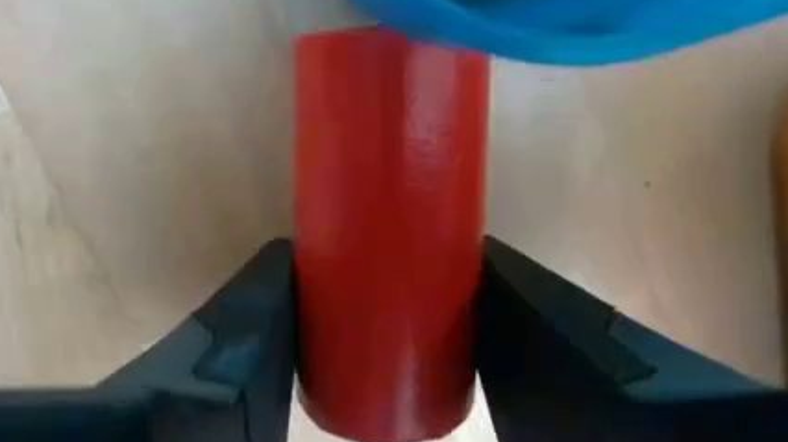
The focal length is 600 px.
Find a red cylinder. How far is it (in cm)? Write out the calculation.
Location: (394, 91)
Endpoints: (294, 235), (481, 237)
Apparent span = √((481 − 294)² + (237 − 235)²) = 187 px
True span ≈ 2.7 cm
Distance from the camera = focal length × true span / apparent span = 600 × 2.7 / 187 = 8.7 cm
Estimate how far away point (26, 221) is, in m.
0.104
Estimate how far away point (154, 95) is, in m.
0.102
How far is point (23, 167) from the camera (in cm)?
10.2
